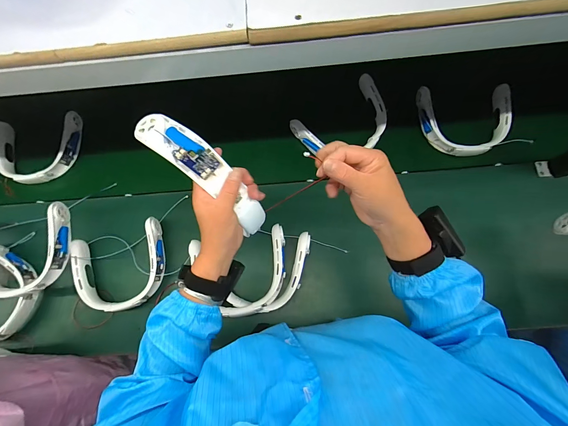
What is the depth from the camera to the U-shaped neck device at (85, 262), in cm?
74.1
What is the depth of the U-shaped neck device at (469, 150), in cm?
84.4
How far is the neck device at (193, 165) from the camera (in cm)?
41.6
